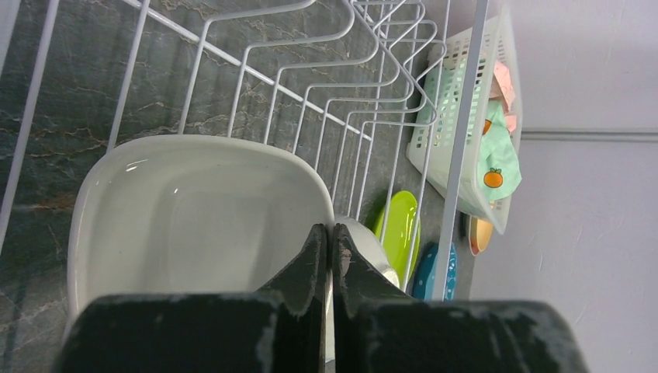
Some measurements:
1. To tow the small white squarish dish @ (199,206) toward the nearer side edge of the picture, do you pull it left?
Yes.
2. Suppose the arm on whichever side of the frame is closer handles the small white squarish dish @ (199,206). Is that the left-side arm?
Yes.
